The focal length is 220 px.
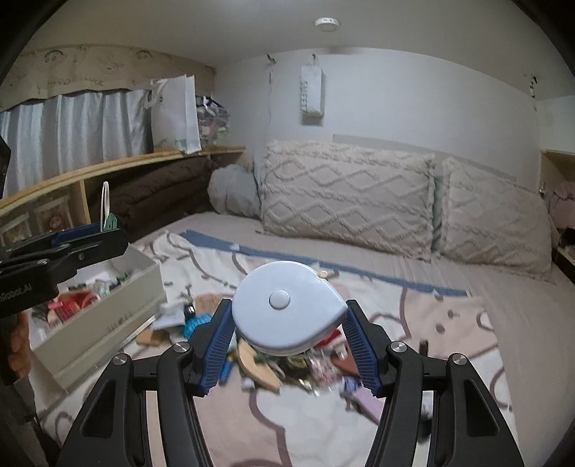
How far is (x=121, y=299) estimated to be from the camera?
0.29m

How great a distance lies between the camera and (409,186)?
0.68m

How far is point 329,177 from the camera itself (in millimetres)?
752

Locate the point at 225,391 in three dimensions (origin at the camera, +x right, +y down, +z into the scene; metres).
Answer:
(-0.092, 0.207, 0.260)

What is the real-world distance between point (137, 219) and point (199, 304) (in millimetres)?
461

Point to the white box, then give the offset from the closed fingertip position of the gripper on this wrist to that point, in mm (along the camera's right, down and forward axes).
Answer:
[118, 309], offset (-289, 69, 153)

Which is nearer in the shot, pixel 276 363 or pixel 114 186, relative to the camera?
pixel 276 363

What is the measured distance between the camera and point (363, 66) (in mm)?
852

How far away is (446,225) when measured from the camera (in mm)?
648

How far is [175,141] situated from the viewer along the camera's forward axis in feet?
2.67

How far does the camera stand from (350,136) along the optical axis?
1.06 metres

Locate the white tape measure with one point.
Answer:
(285,307)

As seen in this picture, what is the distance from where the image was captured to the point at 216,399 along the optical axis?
24.5cm

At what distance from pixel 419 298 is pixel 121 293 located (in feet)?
1.92

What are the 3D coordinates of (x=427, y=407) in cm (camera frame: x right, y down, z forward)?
(18.0, 21.0, 19.1)

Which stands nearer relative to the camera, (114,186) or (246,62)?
(114,186)

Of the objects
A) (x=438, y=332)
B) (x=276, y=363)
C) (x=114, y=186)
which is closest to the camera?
(x=276, y=363)

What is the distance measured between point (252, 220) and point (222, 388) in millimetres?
777

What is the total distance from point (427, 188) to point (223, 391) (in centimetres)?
83.5
